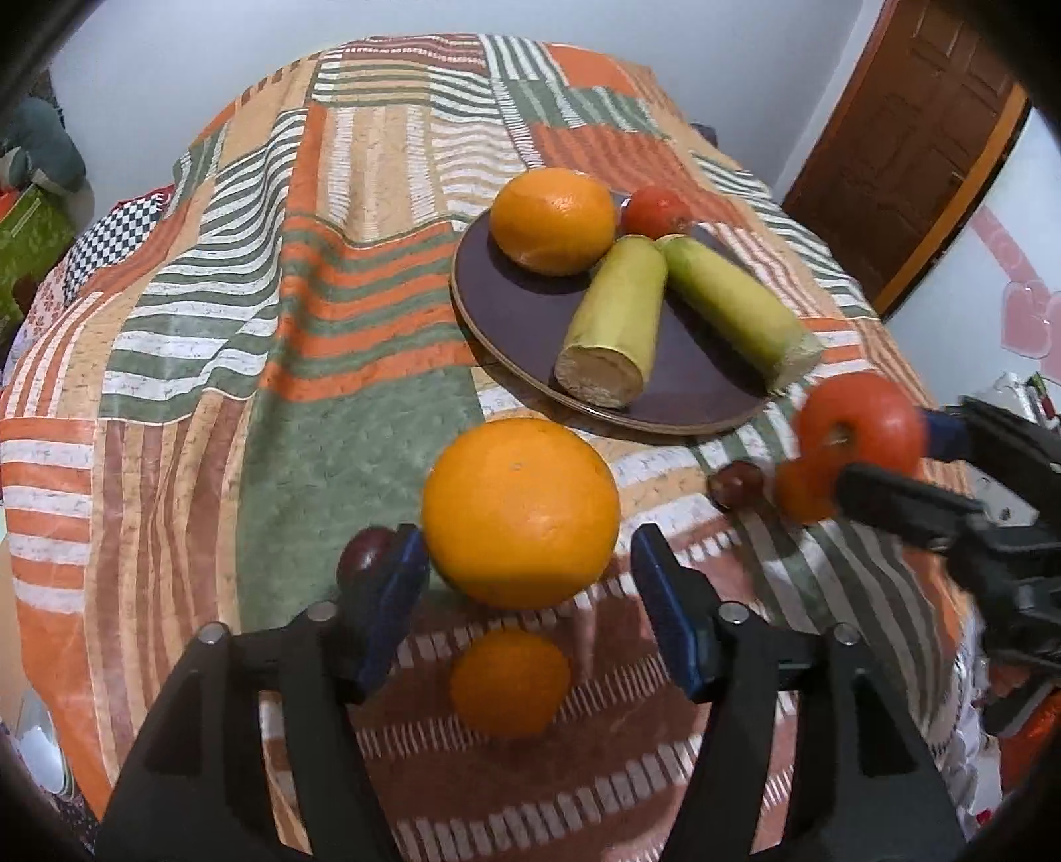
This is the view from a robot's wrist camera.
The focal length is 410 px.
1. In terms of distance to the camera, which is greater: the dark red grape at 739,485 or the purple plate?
the purple plate
